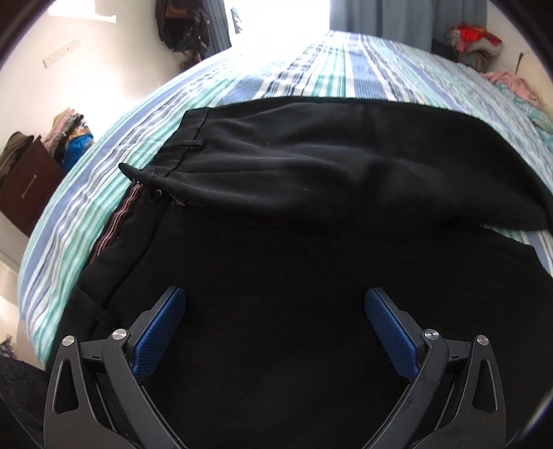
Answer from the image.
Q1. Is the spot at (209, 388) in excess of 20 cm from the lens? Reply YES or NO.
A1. NO

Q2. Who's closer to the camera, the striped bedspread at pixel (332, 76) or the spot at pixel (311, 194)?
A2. spot at pixel (311, 194)

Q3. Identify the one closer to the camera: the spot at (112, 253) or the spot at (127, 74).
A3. spot at (112, 253)

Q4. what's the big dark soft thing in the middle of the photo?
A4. a black piece of clothing

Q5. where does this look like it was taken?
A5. it looks like a bedroom, over a bed.

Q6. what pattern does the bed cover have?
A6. stripes

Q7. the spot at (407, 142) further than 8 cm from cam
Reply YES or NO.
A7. YES

